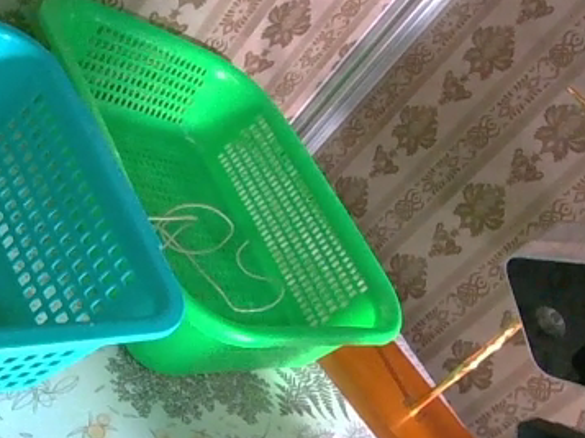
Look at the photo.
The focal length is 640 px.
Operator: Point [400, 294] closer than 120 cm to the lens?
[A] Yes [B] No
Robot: A
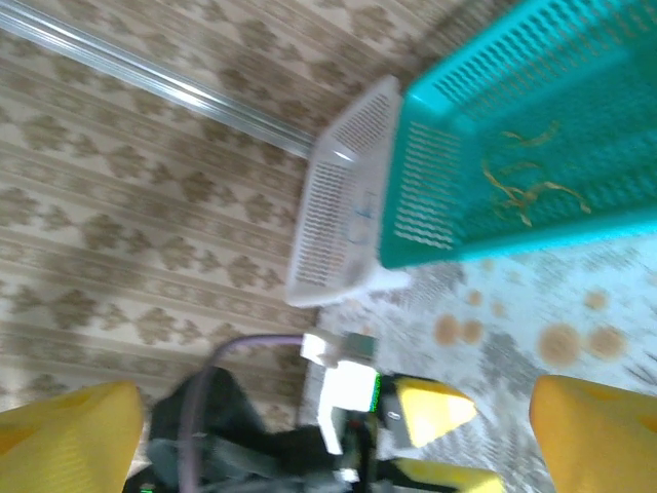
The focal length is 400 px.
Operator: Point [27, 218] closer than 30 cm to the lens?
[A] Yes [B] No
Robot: B
